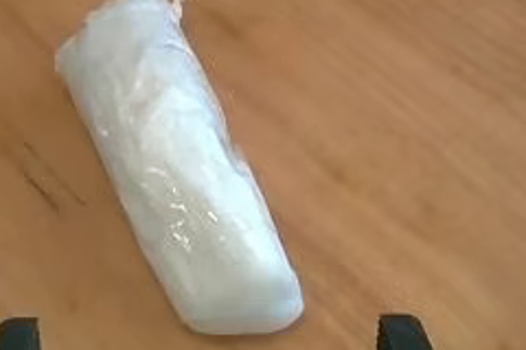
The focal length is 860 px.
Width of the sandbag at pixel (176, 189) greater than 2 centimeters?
Yes
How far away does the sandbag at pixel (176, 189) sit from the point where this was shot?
Approximately 266 millimeters.
